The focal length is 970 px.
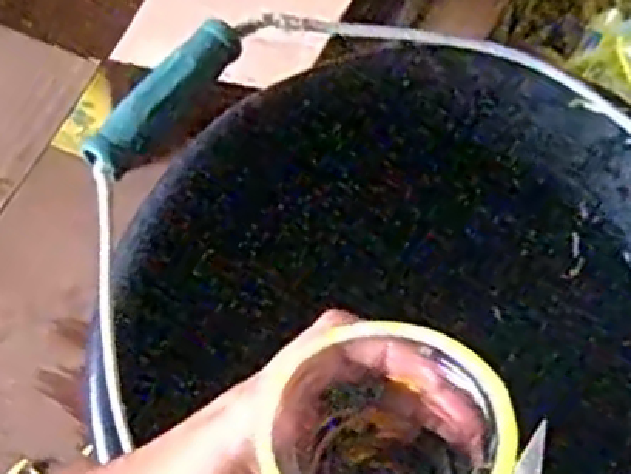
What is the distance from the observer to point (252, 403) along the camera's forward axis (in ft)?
0.99

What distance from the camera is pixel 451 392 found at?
310mm

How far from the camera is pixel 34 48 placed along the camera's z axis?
1.644ft

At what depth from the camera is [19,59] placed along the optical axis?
497 millimetres

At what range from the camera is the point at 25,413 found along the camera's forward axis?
0.57 m

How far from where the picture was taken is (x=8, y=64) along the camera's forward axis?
19.55 inches
